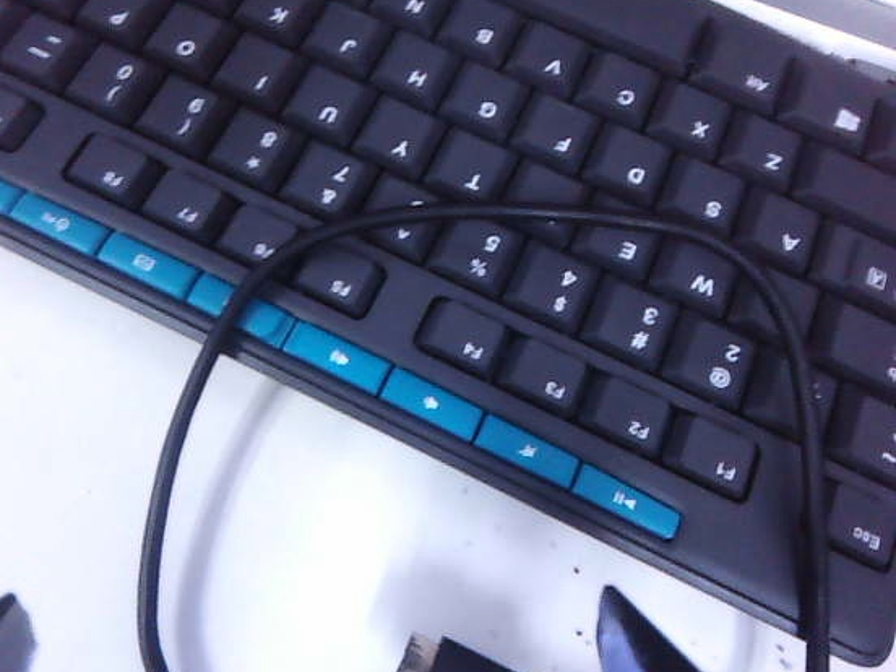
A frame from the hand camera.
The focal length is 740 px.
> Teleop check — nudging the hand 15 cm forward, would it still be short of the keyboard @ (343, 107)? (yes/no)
No.
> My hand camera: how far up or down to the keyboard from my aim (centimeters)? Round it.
3 cm up.
